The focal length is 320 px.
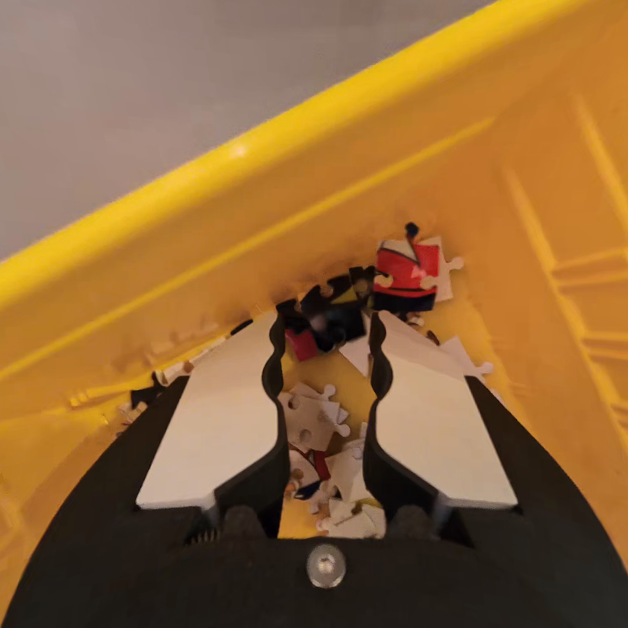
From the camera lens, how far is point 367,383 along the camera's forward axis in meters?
0.148

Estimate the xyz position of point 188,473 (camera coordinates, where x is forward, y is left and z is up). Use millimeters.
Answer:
(65, 26, -33)

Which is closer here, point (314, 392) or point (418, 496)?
point (418, 496)

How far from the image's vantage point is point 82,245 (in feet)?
0.179

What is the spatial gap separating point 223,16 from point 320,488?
0.720 feet

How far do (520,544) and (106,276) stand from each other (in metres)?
0.088

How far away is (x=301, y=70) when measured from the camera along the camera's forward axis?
0.515 feet

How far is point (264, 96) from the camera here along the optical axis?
6.21 inches

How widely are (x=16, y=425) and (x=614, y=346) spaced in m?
0.202

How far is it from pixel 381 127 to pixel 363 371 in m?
0.104

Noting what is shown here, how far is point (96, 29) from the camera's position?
16.3 cm

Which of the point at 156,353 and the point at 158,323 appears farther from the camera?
the point at 156,353

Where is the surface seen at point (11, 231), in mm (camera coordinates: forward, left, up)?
(164, 143, 37)

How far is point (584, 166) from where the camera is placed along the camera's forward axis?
0.253 feet

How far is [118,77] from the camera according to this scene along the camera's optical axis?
162 millimetres

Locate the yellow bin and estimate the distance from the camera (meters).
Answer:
[567, 248], 0.090 meters

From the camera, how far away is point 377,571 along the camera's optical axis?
0.044 m

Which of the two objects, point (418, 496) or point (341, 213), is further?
point (341, 213)
